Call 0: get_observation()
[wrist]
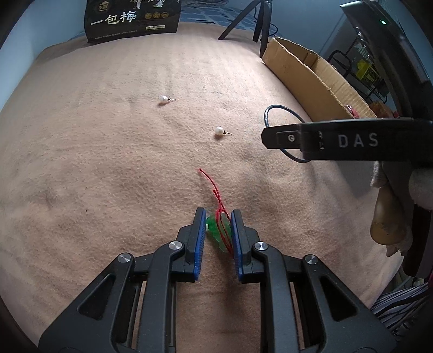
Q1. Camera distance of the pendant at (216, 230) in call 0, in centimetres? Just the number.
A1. 12.1

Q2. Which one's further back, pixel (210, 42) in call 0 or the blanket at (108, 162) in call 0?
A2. pixel (210, 42) in call 0

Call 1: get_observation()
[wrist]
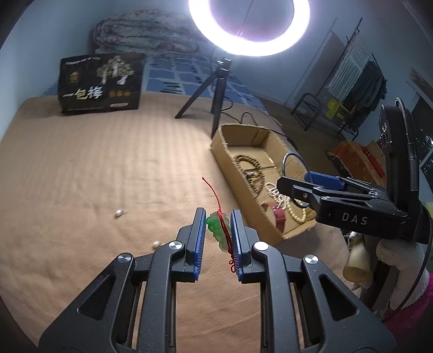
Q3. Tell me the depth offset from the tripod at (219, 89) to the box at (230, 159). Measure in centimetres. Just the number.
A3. -6.8

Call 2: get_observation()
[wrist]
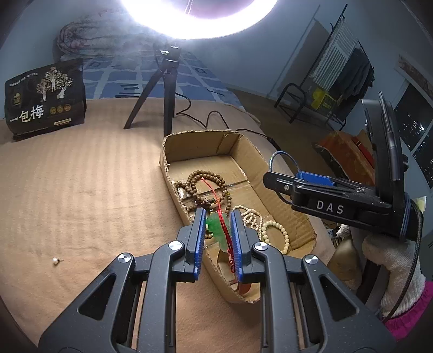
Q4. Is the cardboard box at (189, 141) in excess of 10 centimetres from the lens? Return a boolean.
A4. True

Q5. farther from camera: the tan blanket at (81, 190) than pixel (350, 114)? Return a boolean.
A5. False

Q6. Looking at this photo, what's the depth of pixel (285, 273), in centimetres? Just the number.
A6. 5.9

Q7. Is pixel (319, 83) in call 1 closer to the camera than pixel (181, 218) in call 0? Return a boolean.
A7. False

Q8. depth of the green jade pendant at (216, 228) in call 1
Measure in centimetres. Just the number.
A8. 11.7

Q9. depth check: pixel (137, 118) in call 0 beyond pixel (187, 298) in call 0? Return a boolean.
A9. True

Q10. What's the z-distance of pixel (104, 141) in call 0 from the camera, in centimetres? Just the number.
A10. 13.3

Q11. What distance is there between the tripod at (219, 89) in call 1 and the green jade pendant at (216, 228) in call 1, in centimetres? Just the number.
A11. 33.8

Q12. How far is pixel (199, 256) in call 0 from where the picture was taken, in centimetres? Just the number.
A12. 7.7

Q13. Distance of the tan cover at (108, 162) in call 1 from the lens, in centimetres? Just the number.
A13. 26.3

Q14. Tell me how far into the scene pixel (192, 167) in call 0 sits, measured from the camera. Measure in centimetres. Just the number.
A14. 14.2

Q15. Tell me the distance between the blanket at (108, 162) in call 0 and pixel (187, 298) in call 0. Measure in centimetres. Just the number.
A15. 13.0

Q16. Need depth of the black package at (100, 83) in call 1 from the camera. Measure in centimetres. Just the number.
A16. 29.0

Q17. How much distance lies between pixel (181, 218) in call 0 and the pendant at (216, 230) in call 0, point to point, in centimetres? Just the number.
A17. 2.9

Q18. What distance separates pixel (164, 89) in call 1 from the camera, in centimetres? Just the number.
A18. 53.9

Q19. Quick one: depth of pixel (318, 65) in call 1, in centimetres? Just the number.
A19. 153.2

